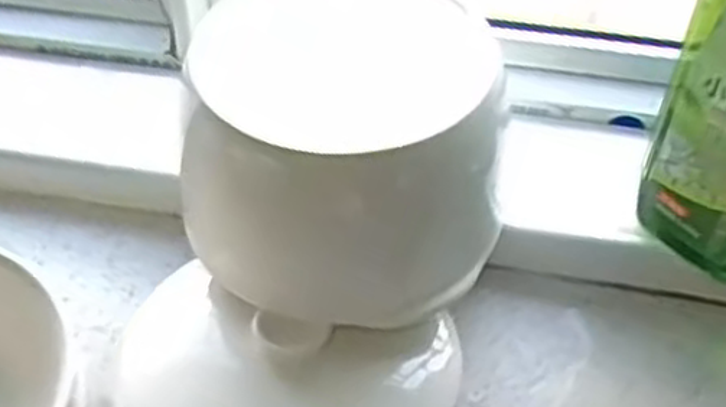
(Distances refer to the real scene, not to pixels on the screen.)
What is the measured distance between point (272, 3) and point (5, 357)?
237mm

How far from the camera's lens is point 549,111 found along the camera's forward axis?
2.096ft

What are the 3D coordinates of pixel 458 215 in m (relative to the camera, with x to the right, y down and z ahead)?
(0.051, 0.007, 0.522)

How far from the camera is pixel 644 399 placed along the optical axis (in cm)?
54.4

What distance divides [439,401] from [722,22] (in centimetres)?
25.3

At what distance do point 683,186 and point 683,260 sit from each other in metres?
0.057

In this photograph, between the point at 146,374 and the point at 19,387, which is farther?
the point at 146,374

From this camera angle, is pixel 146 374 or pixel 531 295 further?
pixel 531 295

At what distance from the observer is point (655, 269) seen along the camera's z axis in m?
0.576

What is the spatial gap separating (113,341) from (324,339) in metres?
0.133

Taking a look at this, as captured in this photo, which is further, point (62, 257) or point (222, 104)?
point (62, 257)

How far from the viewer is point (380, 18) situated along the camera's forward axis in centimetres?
52.9

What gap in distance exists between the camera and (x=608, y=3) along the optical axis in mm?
709

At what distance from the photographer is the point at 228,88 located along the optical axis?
1.643 feet

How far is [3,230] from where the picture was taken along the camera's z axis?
625mm

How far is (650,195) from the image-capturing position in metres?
0.561

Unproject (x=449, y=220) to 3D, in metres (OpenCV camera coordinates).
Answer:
(0.047, 0.009, 0.522)

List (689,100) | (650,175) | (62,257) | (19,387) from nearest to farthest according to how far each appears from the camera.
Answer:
(19,387) < (689,100) < (650,175) < (62,257)

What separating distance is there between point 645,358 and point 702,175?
116mm

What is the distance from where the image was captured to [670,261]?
1.873ft

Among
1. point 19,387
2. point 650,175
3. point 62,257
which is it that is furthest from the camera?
point 62,257

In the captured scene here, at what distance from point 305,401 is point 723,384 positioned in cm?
23.9

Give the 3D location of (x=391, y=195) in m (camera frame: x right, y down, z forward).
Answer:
(0.015, -0.004, 0.509)
